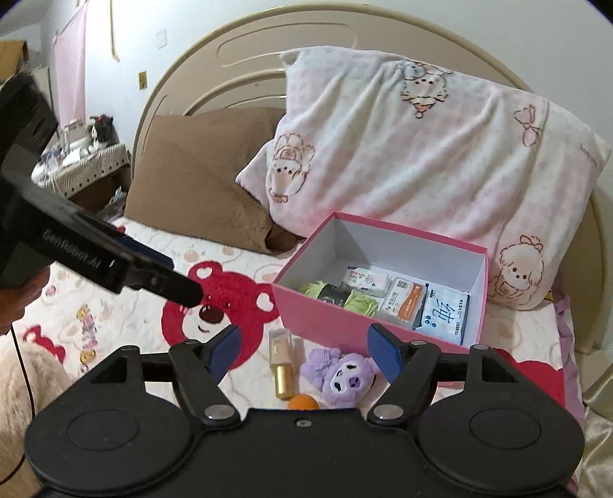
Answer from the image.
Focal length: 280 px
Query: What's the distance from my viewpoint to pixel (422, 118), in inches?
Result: Approximately 15.7 in.
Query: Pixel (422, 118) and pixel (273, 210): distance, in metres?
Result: Estimated: 0.339 m.
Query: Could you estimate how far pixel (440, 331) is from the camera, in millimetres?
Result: 392 mm from the camera.
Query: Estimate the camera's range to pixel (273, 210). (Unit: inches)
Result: Approximately 22.6 in.
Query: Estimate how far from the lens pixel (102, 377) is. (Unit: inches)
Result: About 2.5 in from the camera.
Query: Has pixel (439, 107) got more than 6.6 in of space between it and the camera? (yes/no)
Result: Yes.
